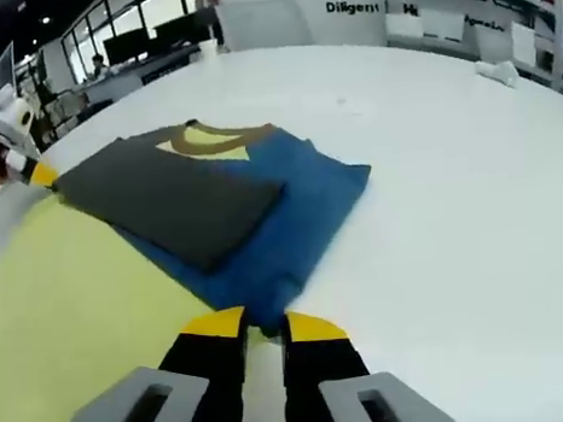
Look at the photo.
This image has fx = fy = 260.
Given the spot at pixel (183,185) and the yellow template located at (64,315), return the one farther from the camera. The spot at pixel (183,185)
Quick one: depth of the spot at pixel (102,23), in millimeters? 2979 mm
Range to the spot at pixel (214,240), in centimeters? 16.2 cm
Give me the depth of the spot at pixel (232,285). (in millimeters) 137 mm
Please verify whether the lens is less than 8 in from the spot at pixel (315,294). Yes
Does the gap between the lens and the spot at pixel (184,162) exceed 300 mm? No
